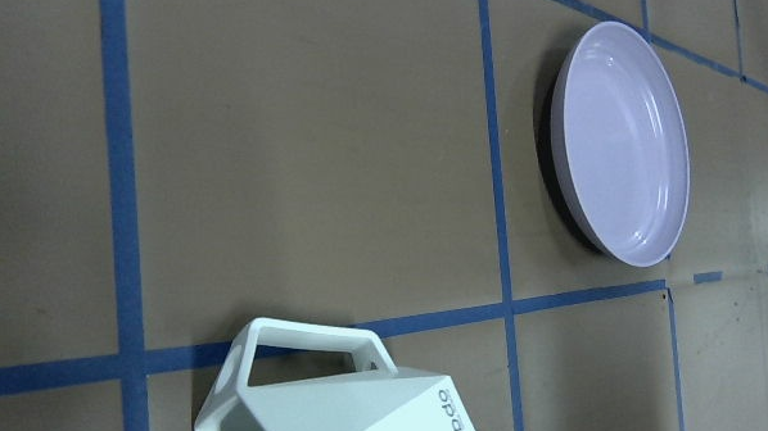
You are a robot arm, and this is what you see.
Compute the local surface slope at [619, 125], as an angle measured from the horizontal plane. 0 degrees
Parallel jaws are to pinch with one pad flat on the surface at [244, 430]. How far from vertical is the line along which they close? 86 degrees
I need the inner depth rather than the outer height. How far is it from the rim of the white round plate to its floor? 0.023 metres
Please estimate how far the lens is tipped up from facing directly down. 40 degrees
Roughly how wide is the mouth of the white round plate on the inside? 0.194 metres
